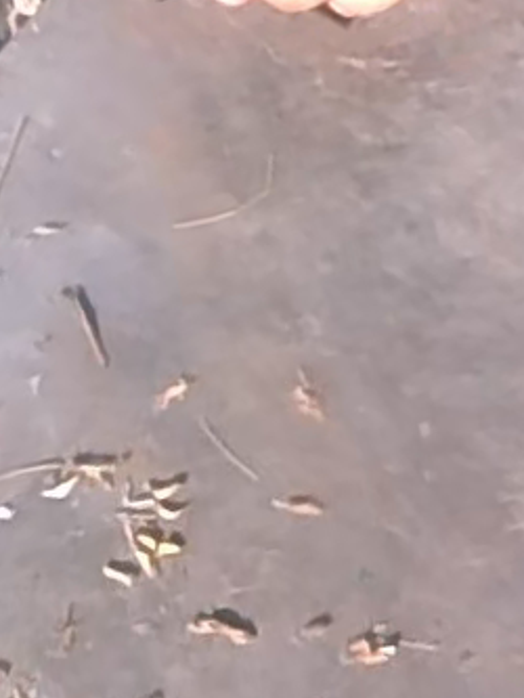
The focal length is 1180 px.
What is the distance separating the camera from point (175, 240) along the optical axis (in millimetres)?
968

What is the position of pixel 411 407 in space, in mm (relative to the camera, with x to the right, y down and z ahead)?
(112, 42, 911)

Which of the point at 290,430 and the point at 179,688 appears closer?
the point at 179,688

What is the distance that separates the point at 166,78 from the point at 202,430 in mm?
369

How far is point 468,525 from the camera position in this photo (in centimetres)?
86.2

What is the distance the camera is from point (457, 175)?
3.374 ft

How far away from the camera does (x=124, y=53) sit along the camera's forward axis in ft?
3.591

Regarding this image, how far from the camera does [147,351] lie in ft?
2.993

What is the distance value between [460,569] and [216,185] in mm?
370

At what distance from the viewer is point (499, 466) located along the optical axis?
0.893 meters

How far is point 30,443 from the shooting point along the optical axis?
0.860 meters

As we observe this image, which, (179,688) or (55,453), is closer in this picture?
(179,688)

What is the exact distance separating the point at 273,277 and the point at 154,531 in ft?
0.771

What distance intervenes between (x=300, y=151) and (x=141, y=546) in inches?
14.93

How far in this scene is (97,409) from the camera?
0.880m

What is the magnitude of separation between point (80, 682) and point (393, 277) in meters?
0.395

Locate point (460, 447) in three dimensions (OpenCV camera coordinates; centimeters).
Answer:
(14.5, 7.0, 89.9)

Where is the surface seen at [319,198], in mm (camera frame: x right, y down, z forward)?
(49, -129, 1002)

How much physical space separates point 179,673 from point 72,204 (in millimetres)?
396

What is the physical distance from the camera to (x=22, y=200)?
3.220 ft
